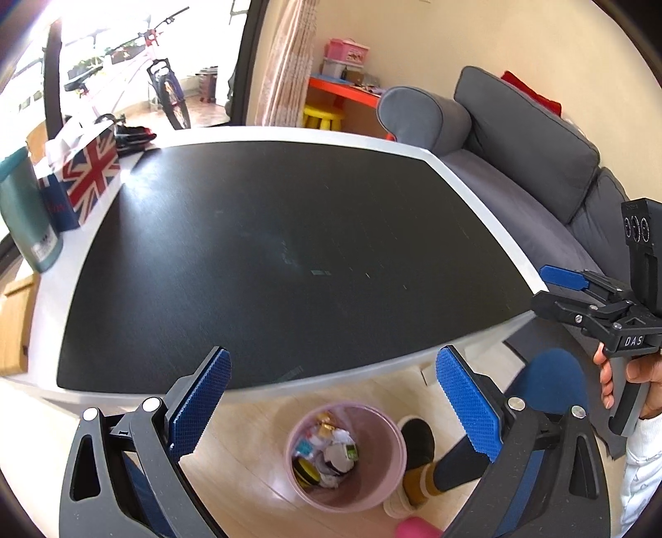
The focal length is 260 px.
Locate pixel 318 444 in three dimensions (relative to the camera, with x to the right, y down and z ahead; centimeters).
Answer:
(-3.5, 37.8, 50.4)

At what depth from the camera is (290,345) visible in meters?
0.199

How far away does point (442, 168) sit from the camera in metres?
0.571

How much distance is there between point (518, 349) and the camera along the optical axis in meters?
0.816

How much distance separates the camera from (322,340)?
20.9 cm

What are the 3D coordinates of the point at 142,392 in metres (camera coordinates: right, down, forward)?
(-0.146, 0.085, 0.139)

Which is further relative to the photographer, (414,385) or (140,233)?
(414,385)

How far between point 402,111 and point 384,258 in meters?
0.616

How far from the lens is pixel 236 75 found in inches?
39.97

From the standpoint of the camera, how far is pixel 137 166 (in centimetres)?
30.7

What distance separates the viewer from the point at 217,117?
1.561 metres

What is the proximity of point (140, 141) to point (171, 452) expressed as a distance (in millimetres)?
531

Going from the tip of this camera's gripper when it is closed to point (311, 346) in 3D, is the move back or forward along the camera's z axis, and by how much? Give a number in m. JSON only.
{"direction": "forward", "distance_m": 0.073}

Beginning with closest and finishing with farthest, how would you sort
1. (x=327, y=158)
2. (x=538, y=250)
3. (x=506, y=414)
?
(x=506, y=414)
(x=327, y=158)
(x=538, y=250)

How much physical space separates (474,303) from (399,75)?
1601mm

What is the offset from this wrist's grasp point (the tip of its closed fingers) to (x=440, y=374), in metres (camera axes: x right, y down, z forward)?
(0.049, 0.008, -0.026)

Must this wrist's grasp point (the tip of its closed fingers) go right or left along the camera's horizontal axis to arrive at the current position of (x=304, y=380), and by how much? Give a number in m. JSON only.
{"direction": "left", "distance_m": 0.022}

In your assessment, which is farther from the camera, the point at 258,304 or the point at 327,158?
the point at 327,158

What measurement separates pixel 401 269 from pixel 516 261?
0.283 m

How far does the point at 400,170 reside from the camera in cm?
47.7

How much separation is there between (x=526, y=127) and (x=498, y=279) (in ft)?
3.130

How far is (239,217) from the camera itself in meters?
0.279

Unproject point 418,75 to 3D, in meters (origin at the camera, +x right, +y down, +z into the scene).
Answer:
(0.510, -1.242, 1.098)

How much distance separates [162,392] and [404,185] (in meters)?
0.467

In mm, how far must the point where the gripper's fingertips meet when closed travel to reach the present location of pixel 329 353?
77

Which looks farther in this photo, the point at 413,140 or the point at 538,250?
the point at 413,140

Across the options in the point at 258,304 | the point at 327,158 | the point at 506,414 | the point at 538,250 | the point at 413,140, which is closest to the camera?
the point at 506,414
